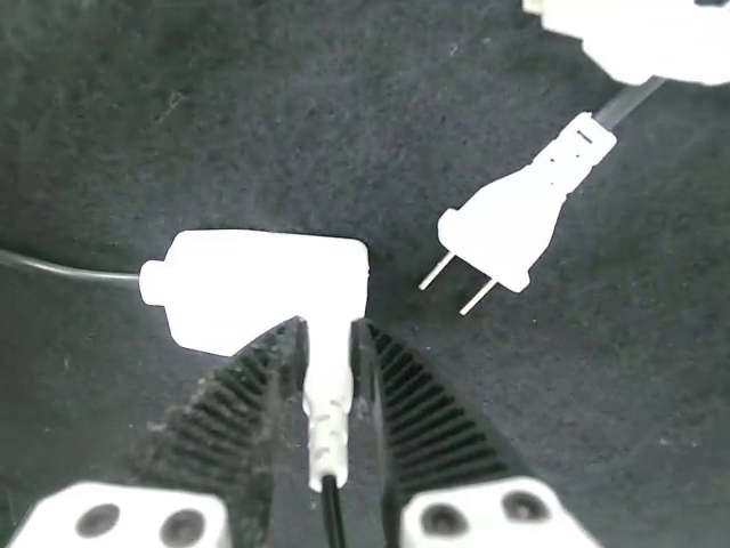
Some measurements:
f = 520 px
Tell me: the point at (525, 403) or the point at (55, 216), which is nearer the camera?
That would be the point at (55, 216).
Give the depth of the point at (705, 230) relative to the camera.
It's about 11.9 cm away.
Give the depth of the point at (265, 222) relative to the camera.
Its depth is about 12.8 cm.
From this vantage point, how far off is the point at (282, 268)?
Estimated at 13.0 cm.
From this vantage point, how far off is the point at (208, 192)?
It's roughly 12.5 cm from the lens.
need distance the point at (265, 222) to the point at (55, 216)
Estimated: 5.5 cm.
